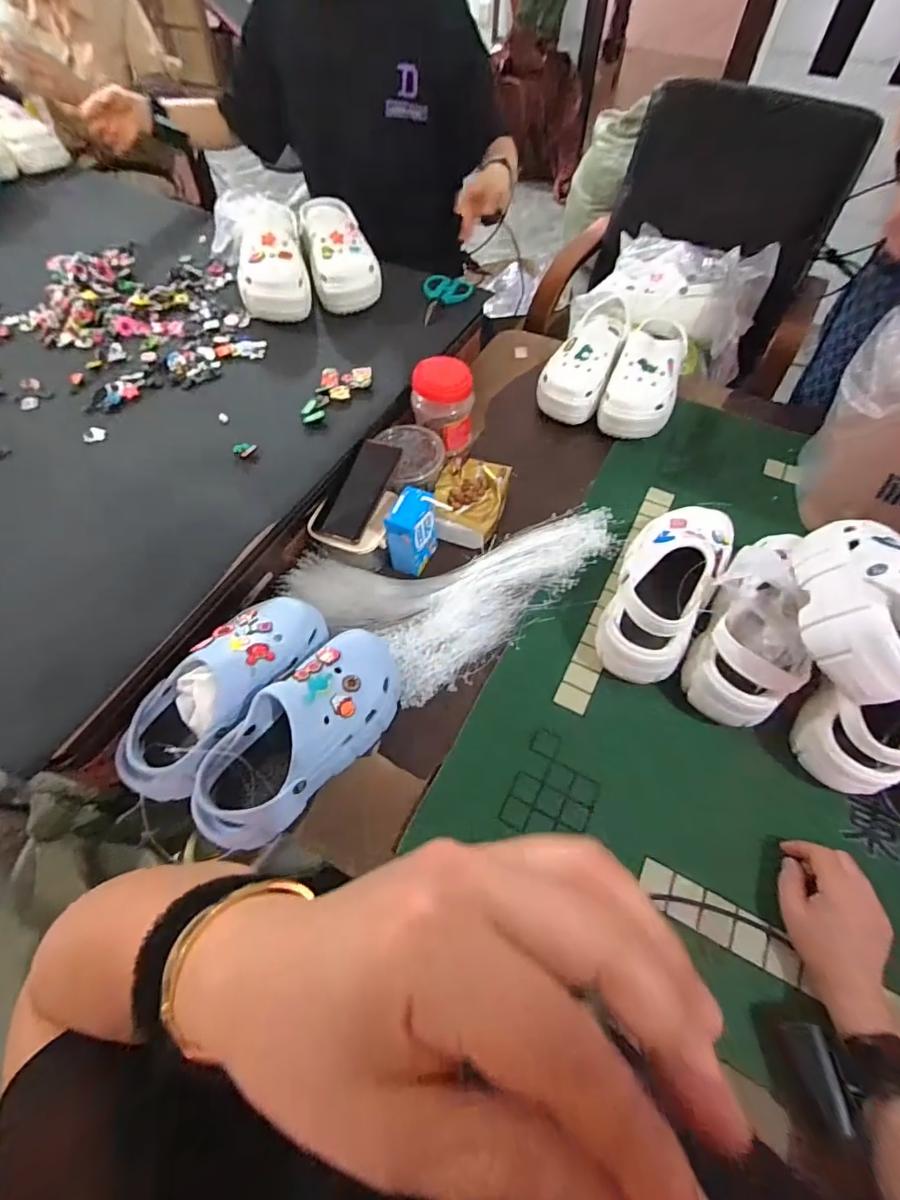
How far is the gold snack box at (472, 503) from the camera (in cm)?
73.2
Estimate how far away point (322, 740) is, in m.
0.483
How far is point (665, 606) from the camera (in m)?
0.572
